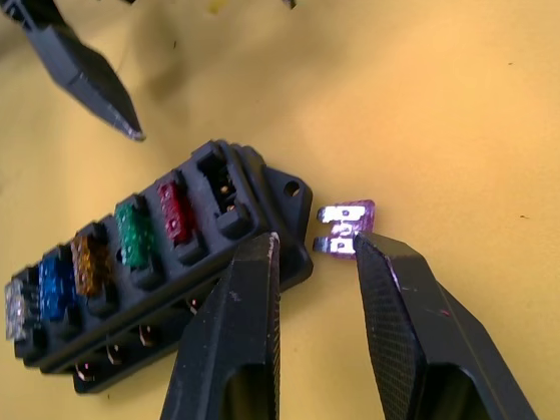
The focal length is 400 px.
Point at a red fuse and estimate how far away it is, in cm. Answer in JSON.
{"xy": [176, 207], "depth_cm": 12.0}
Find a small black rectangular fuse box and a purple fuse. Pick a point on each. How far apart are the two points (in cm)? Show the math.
Small black rectangular fuse box: at (107, 302), depth ≈ 12.0 cm
Purple fuse: at (350, 218), depth ≈ 12.6 cm
Difference in the image plane ≈ 7.9 cm
Depth difference = 12.6 - 12.0 = 0.6 cm
Straight-line distance = √(difference in the image plane² + depth difference²) = √(7.9² + 0.6²) = 7.9 cm
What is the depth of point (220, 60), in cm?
18.2
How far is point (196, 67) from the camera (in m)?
0.187
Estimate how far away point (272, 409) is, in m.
0.065
